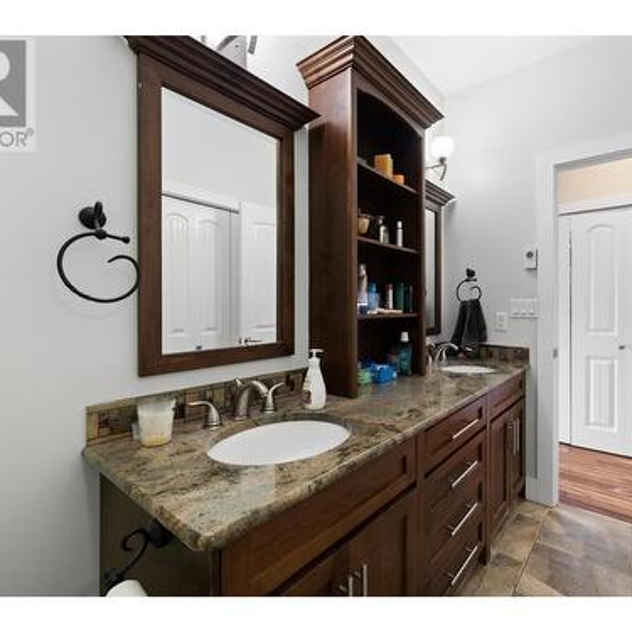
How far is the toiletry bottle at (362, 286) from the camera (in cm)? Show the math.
Endpoints: (362, 263), (362, 314)
Real size ≈ 23.6 cm
Apparent size = 314 - 263 = 51 px
Focal length ≈ 370 px
Depth = focal length · real size / apparent size = 370 · 23.6 / 51 = 171.2 cm
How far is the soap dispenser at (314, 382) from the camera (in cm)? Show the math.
Endpoints: (310, 348), (317, 410)
Real size ≈ 21.6 cm
Apparent size = √((317 - 310)² + (410 - 348)²) = 62 px
Depth = focal length · real size / apparent size = 370 · 21.6 / 62 = 128.9 cm
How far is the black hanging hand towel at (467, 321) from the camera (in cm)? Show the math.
Endpoints: (472, 298), (472, 351)
Real size ≈ 34.3 cm
Apparent size = 351 - 298 = 53 px
Depth = focal length · real size / apparent size = 370 · 34.3 / 53 = 239.5 cm
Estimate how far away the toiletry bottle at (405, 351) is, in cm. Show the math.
Endpoints: (404, 331), (404, 375)
Real size ≈ 23.6 cm
Apparent size = 375 - 331 = 44 px
Depth = focal length · real size / apparent size = 370 · 23.6 / 44 = 198.5 cm
